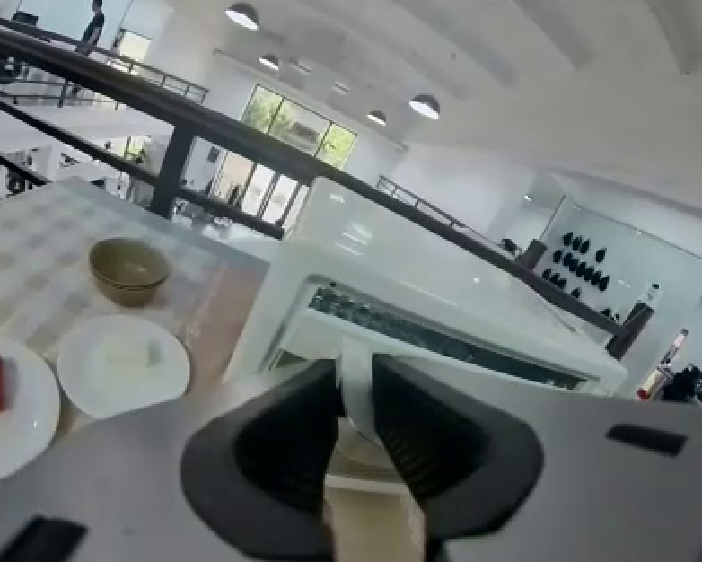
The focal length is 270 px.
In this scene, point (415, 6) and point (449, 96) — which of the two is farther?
point (449, 96)

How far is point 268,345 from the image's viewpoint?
17.0 cm

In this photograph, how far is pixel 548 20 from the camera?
5.709 feet

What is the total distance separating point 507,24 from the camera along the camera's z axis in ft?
7.020

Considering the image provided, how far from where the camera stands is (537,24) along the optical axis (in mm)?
1876

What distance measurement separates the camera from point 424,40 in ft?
10.604

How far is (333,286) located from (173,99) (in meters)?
0.700

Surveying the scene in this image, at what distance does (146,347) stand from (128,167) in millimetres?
583

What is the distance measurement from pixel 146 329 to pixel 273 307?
27.9cm

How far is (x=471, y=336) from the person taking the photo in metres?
0.161

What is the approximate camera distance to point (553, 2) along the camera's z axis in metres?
1.462

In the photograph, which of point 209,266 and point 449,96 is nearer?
point 209,266

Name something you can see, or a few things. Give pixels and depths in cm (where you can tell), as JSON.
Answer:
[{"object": "door", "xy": [349, 381]}, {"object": "oven", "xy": [433, 293]}, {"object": "olive bowl", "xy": [131, 272], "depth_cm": 35.6}]

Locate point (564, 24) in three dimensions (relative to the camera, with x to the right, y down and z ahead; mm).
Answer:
(2451, -2659, 1656)

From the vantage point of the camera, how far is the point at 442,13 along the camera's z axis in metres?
2.475

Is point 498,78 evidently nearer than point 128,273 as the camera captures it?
No

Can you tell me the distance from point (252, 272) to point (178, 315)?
0.229 meters

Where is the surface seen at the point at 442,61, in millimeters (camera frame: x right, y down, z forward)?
(1669, -3755, 3611)
